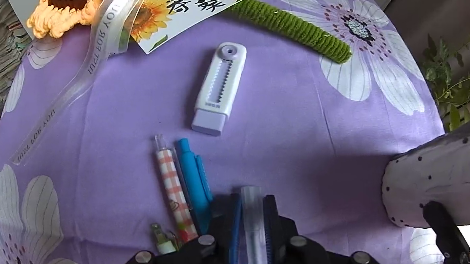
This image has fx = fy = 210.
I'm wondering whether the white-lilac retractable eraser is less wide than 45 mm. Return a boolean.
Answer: True
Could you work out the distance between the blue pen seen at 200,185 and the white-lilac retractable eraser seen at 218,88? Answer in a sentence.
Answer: The blue pen seen at 200,185 and the white-lilac retractable eraser sit about 67 mm from each other.
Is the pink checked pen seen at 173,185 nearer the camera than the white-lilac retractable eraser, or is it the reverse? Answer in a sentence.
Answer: Of the pink checked pen seen at 173,185 and the white-lilac retractable eraser, the lower depth value goes to the pink checked pen.
